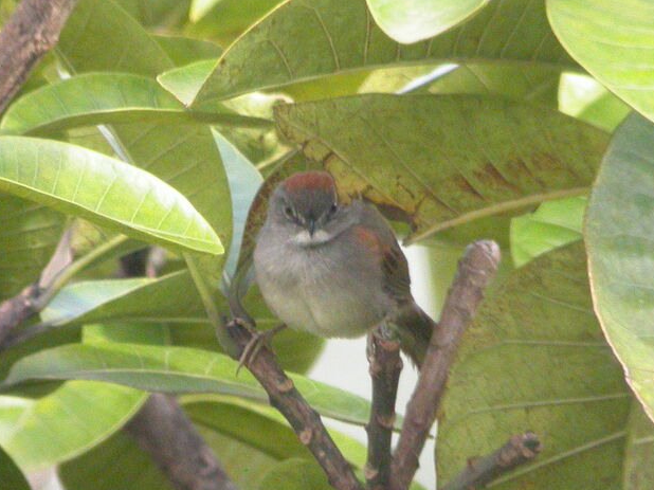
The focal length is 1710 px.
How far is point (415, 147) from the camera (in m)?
0.66
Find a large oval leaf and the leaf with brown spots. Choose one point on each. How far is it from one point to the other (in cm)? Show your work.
Large oval leaf: at (571, 468), depth ≈ 66.1 cm
Leaf with brown spots: at (448, 152), depth ≈ 66.4 cm
Offset across the image ≈ 13.1 cm
Depth offset = 66.4 − 66.1 = 0.3 cm
Straight-line distance = √(offset across the image² + depth offset²) = √(13.1² + 0.3²) = 13.1 cm
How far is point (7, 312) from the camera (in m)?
0.75
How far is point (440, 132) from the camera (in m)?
0.66
